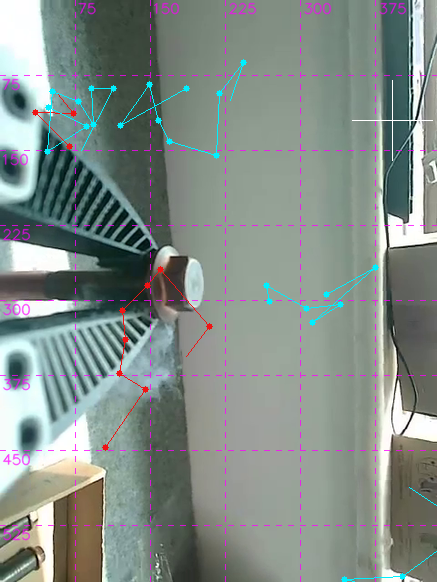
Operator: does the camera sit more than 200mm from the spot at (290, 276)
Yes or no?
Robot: yes
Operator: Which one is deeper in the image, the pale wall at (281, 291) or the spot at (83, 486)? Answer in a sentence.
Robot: Between the spot at (83, 486) and the pale wall at (281, 291), the object deeper in the scene is the pale wall at (281, 291).
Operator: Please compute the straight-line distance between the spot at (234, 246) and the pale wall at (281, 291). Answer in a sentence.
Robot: The real-world distance between the spot at (234, 246) and the pale wall at (281, 291) is approximately 81mm.
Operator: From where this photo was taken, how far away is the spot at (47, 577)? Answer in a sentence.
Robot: Seen from the camera, the spot at (47, 577) lies at a depth of 389mm.
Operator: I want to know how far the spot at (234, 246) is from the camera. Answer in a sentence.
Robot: From the viewpoint of this photo, the spot at (234, 246) is 509mm away.
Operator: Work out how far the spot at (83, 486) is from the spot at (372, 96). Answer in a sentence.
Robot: As the crow flies, the spot at (83, 486) to the spot at (372, 96) is 454mm.
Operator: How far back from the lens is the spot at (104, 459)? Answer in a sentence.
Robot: The photo places the spot at (104, 459) at a depth of 455mm.
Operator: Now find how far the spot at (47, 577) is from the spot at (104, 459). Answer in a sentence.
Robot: Measured point to point, the spot at (104, 459) and the spot at (47, 577) are 116mm apart.
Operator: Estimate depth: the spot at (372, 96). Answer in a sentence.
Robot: Along the camera's viewing axis, the spot at (372, 96) is 374mm out.
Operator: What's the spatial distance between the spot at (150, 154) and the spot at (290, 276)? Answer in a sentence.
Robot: The 3D distance between the spot at (150, 154) and the spot at (290, 276) comes to 232mm.
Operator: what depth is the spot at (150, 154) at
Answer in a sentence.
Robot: The camera depth at the spot at (150, 154) is 513mm.
